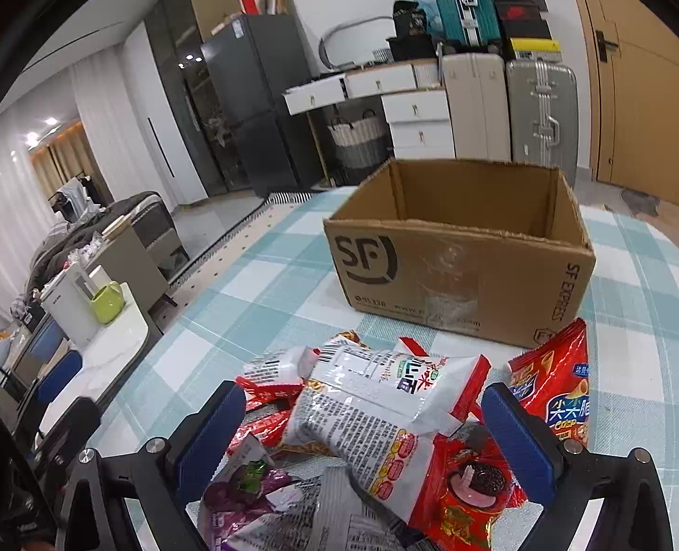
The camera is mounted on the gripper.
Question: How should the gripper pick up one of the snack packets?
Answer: Pinch it gently by a sealed edge so the packet doesn't burst and the contents aren't crushed.

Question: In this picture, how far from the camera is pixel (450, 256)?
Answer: Its depth is about 19.0cm.

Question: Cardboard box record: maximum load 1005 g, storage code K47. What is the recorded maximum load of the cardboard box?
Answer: The recorded maximum load of the cardboard box is 1005 g.

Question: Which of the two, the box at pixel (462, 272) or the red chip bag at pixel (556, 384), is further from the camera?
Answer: The farther one is the box.

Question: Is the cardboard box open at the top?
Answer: Yes, the cardboard box is open at the top.

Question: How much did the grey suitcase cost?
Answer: Can't tell from the photo.

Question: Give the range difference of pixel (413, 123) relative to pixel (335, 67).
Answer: Roughly -29.6cm.

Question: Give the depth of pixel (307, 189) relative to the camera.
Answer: 213.8cm, roughly.

